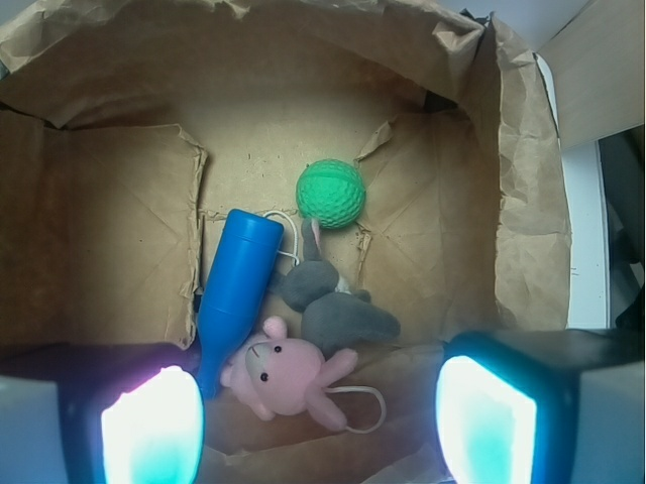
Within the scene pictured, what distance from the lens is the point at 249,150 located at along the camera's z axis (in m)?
0.22

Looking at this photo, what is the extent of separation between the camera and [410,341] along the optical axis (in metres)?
0.22

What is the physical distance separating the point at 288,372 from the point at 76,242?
0.534 ft

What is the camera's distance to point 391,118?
0.22 m

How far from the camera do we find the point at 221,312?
0.598 ft

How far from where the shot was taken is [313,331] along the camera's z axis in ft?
0.59

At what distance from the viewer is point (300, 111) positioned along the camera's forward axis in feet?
0.73

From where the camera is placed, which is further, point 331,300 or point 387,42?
point 331,300

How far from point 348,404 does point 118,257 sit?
0.575ft

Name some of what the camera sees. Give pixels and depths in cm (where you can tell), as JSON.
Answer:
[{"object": "grey plush", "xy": [328, 308], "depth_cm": 18.0}, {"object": "ball", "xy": [330, 195], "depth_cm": 19.0}, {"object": "pink bunny", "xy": [284, 377], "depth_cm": 16.6}, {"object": "blue pin", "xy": [235, 293]}]

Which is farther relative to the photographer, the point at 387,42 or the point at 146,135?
the point at 146,135

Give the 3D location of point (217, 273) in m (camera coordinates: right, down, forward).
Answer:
(-0.050, 0.016, 0.186)

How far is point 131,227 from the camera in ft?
0.70

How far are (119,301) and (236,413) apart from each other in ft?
0.34

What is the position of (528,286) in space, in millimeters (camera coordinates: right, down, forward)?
(74, 14, 108)

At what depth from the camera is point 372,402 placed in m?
0.21

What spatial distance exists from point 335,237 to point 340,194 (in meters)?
0.04

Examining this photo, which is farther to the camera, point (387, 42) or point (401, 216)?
point (401, 216)
